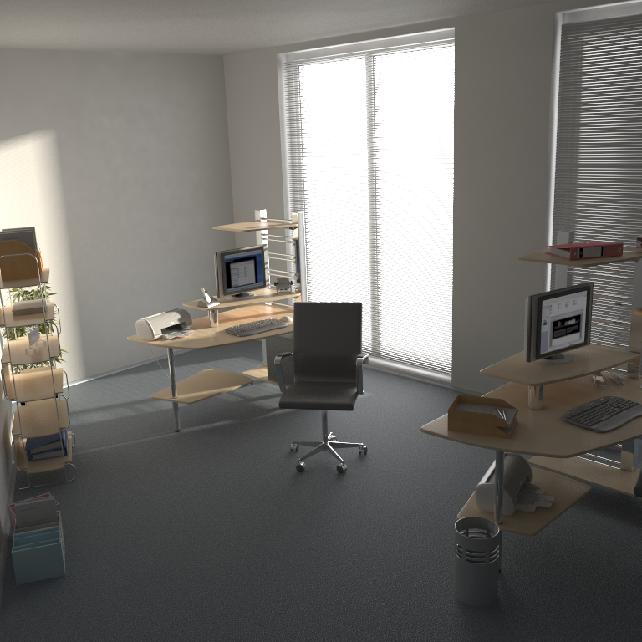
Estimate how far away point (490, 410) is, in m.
3.754
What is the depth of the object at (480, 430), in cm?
376.9
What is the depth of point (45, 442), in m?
5.151
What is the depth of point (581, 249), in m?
4.152
